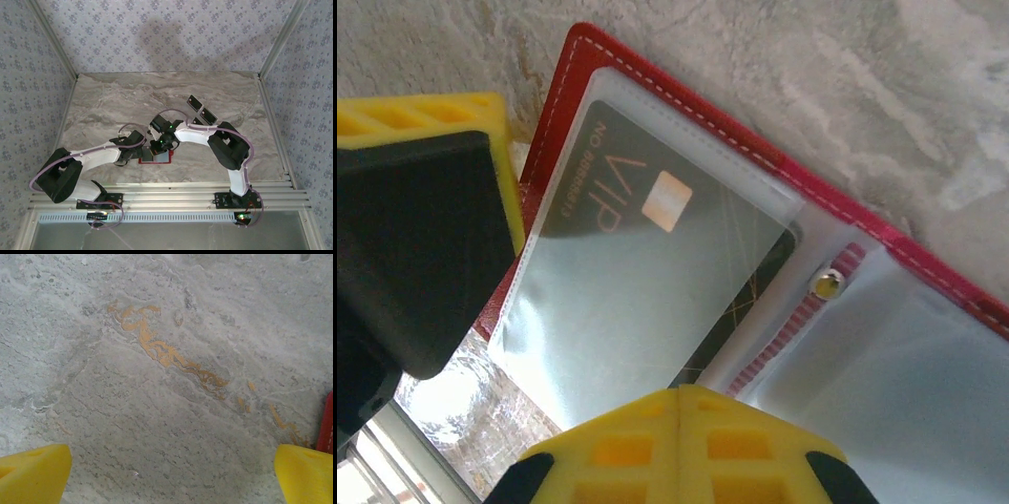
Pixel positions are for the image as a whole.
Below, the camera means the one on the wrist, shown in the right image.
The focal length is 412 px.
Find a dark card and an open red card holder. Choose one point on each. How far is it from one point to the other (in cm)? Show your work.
Dark card: at (642, 273), depth ≈ 10.3 cm
Open red card holder: at (584, 47), depth ≈ 9.9 cm
Difference across the image ≈ 5.7 cm
Depth difference = 10.3 - 9.9 = 0.4 cm
Distance = √(difference across the image² + depth difference²) = √(5.7² + 0.4²) = 5.7 cm
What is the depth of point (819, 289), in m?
0.086
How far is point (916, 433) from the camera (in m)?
0.086
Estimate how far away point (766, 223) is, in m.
0.086
